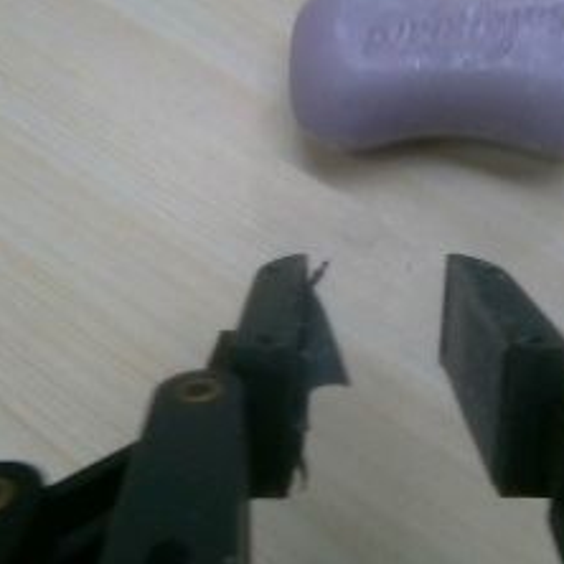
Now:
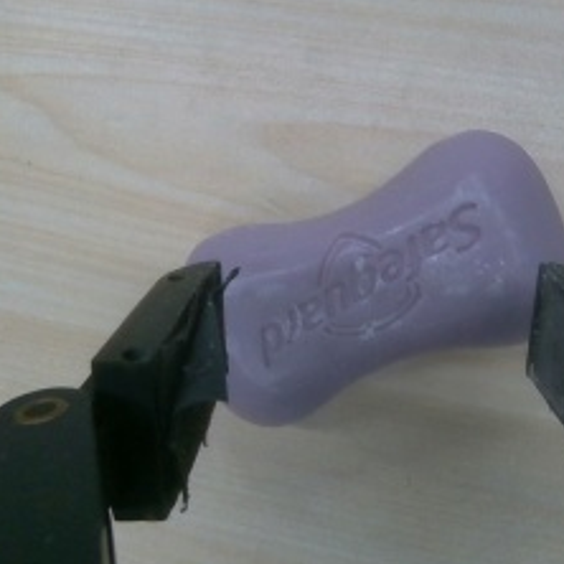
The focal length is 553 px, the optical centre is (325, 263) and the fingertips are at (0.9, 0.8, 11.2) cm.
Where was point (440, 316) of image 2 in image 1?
[522, 74]
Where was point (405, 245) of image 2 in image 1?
[510, 13]
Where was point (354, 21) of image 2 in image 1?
out of view
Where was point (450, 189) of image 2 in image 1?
out of view
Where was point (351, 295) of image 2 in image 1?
[455, 31]
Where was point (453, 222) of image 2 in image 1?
[552, 11]
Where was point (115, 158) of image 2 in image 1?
out of view
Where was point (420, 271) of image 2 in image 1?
[516, 33]
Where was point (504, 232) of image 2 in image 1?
out of view
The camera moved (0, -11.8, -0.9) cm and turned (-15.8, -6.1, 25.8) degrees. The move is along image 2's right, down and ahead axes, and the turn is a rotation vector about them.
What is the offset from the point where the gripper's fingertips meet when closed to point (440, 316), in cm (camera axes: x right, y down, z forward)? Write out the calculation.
Match in image 1: (522, 74)
Lens distortion: small
Corrected for the turn = (522, 74) rotated by (15.8, 6.1, -25.8) degrees = (466, -230)
Parallax in y = -230 − 316 = -546 px
Pixels from centre = -230 − 263 = -493 px
Depth = (focal length × move down − pixels from centre × move ahead) / parallax = (553 × (-11.8) − (-493) × (-0.9)) / (-546) = (-6525.4 − 443.7) / (-546) = -6969.1 / (-546) = 12.8 cm
Right of the camera = (x − centre x) × depth / focal length = (440 − 325) × 12.8 / 553 = 2.7 cm
Down from the camera = (y − centre y) × depth / focal length = (316 − 263) × 12.8 / 553 = 1.2 cm
Offset = (right, down, depth) − fingertips = (2.7, 1.2, 12.8) − (0.9, 0.8, 11.2) = (1.8, 0.4, 1.6) cm
Between the fingers? maybe
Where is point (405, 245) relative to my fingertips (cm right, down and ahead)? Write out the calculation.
Match in image 1: (510, 13)
Lens distortion: small
Corrected for the turn = (510, 13) rotated by (15.8, 6.1, -25.8) degrees = (422, -304)
Parallax in y = -304 − 245 = -549 px
Pixels from centre = -304 − 263 = -567 px
Depth = (focal length × move down − pixels from centre × move ahead) / parallax = (553 × (-11.8) − (-567) × (-0.9)) / (-549) = (-6525.4 − 510.3) / (-549) = -7035.7 / (-549) = 12.8 cm
Right of the camera = (x − centre x) × depth / focal length = (405 − 325) × 12.8 / 553 = 1.9 cm
Down from the camera = (y − centre y) × depth / focal length = (245 − 263) × 12.8 / 553 = -0.4 cm
Offset = (right, down, depth) − fingertips = (1.9, -0.4, 12.8) − (0.9, 0.8, 11.2) = (1.0, -1.2, 1.6) cm
Between the fingers? no
